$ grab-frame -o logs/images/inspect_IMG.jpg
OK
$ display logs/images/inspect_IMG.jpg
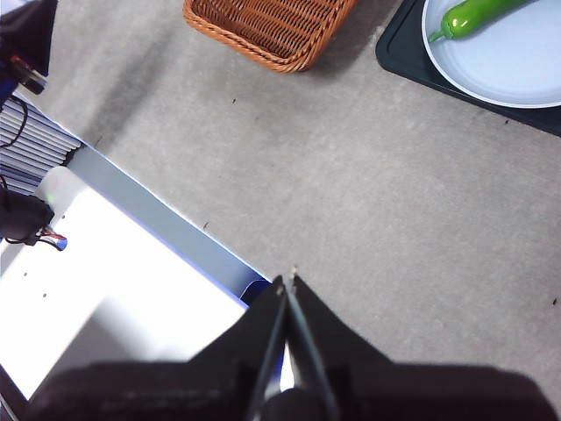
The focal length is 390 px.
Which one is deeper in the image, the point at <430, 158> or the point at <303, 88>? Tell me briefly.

the point at <303, 88>

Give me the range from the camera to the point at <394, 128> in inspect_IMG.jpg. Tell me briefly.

Maybe 40.8 centimetres.

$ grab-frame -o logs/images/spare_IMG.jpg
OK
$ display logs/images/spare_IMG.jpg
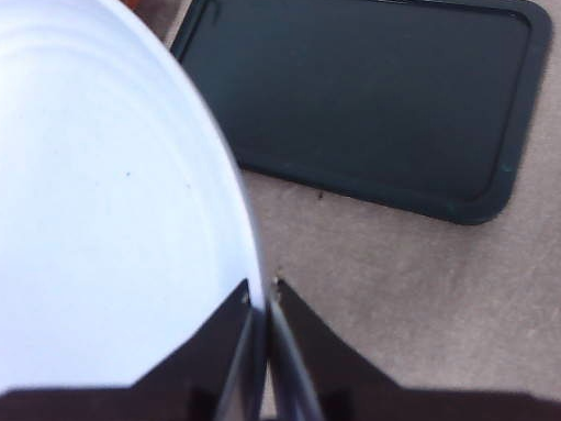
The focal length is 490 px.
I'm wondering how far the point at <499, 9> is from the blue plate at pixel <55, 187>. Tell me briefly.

~31.7 centimetres

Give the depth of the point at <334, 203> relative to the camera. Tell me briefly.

The camera is 33.4 centimetres from the point at <334, 203>.

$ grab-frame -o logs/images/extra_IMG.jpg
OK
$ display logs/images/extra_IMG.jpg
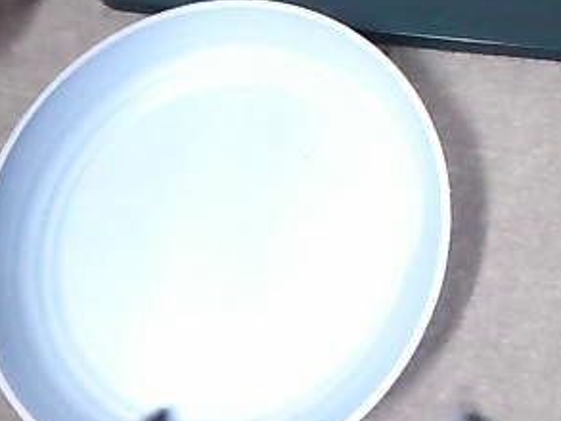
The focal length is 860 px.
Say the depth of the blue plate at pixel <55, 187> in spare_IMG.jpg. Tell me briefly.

Estimated at 16.7 centimetres.

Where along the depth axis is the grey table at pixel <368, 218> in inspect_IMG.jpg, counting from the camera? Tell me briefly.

Looks like 39.5 centimetres.

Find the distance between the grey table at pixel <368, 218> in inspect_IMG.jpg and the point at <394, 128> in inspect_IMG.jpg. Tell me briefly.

About 9.8 centimetres, straight-line.

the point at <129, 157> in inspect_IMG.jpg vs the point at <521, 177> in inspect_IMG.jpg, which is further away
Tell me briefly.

The more distant is the point at <129, 157> in inspect_IMG.jpg.

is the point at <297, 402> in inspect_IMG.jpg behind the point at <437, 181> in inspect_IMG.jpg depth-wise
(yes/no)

No.

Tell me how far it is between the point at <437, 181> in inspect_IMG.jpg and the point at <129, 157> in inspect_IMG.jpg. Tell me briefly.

Roughly 38.3 centimetres.

